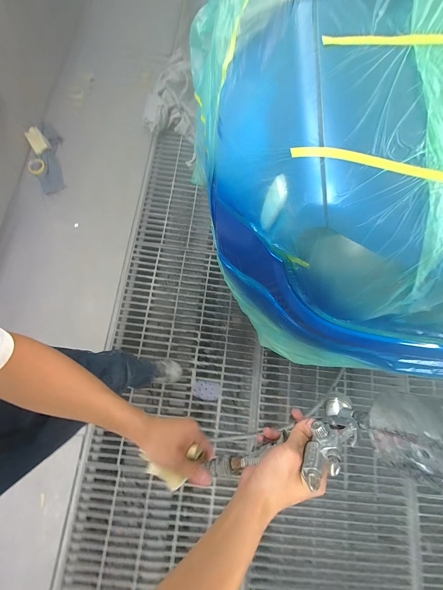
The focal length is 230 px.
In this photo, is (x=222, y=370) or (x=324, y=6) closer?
(x=324, y=6)

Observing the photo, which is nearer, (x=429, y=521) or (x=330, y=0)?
(x=330, y=0)

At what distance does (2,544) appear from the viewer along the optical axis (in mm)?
974

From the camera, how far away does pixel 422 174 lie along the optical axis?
35.2cm

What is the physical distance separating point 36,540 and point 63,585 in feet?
0.699

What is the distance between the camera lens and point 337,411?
0.334 metres

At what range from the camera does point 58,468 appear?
1061 mm

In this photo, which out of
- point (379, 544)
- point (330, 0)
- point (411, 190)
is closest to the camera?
point (411, 190)

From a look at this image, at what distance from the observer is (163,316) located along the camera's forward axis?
1.246 metres

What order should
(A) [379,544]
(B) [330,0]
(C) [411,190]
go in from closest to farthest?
(C) [411,190] → (B) [330,0] → (A) [379,544]

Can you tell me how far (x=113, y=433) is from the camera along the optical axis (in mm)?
1119

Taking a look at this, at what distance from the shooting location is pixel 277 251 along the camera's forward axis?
53.8cm

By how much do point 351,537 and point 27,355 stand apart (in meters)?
1.548

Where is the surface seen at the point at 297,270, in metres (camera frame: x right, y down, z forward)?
(0.183, -0.059, 0.546)

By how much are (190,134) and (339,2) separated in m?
1.239

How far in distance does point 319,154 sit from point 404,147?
4.99 inches

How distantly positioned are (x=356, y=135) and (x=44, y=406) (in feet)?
2.089

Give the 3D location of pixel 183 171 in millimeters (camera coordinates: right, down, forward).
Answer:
(-237, -776, 1423)

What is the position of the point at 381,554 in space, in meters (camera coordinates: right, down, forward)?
(0.732, 1.183, 1.063)

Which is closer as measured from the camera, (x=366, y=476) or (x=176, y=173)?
(x=366, y=476)

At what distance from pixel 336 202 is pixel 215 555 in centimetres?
49.6

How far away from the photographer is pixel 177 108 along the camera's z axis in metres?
1.362

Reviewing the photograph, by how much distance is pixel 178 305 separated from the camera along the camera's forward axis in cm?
126.3
